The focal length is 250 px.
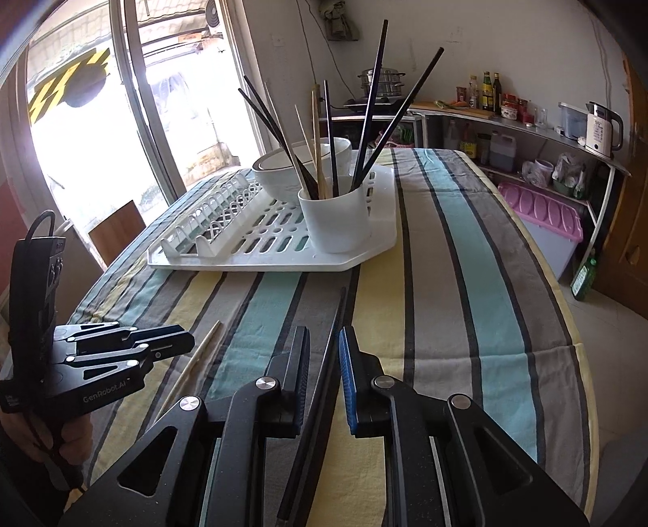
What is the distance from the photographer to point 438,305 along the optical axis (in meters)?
0.197

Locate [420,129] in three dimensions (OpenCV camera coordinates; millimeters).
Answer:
(493, -714, 1037)

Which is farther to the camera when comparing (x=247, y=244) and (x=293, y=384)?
(x=247, y=244)

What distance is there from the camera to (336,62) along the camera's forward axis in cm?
128.7

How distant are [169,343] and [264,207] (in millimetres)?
283

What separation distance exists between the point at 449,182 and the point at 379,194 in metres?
0.143

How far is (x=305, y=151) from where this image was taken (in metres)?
0.386

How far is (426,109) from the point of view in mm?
929

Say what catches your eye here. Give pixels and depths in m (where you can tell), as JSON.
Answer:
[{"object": "pink-lidded bin", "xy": [547, 219]}, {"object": "kettle", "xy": [604, 130]}, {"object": "black chopstick", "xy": [324, 377], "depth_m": 0.171}]

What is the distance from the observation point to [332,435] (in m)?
0.137

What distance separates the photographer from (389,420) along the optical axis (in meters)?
0.064

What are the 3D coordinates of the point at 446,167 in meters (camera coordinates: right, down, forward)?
(0.242, -0.204, 0.411)

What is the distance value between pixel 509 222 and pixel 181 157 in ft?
8.992

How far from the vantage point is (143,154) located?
927mm

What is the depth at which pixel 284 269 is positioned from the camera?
25.0 cm

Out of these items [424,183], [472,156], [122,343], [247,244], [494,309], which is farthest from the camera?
[472,156]

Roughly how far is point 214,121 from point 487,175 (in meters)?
2.551

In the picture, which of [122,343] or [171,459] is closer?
[171,459]
